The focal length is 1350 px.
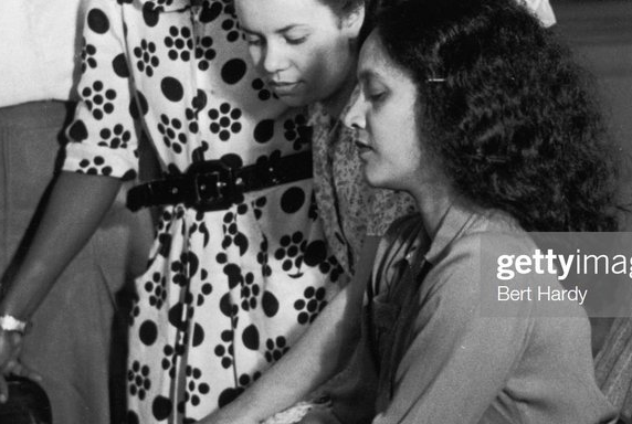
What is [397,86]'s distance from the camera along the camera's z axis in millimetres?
1197

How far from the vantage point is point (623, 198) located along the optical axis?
1643 mm

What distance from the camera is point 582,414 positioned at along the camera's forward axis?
1244 mm

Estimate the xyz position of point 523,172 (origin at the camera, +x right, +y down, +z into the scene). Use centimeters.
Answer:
(19, -4, 123)

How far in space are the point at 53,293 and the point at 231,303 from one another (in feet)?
0.80

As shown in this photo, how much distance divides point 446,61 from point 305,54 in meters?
0.24

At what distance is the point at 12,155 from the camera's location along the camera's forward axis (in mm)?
1663

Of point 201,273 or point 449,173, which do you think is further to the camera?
point 201,273

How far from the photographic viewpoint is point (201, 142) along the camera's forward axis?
1594mm

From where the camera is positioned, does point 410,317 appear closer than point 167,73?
Yes

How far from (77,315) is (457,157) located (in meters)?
0.70

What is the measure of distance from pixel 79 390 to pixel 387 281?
1.89ft

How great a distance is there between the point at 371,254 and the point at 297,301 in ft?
0.76

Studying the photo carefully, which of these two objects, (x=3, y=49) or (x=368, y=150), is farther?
(x=3, y=49)

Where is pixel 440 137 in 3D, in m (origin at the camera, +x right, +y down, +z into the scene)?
(0.11, -0.07, 1.20)

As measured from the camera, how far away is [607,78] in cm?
174

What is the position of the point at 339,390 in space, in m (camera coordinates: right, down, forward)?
(0.02, 0.18, 1.39)

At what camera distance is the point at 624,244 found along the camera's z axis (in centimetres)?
148

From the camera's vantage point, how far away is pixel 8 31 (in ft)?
5.32

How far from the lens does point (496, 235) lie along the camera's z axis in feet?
4.03

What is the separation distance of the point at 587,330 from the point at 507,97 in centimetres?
22
